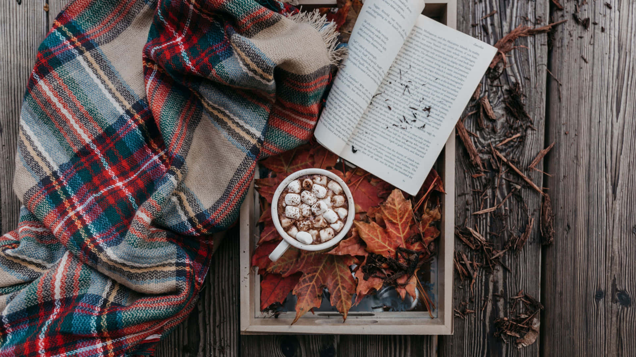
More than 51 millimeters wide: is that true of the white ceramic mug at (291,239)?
yes

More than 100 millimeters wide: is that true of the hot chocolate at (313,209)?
no

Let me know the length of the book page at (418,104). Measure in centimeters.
20.6 centimeters

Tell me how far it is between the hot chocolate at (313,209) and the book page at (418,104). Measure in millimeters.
190 millimeters

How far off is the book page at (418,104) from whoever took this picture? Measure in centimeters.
52.2 centimeters

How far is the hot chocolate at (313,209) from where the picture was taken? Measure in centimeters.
46.4 centimeters

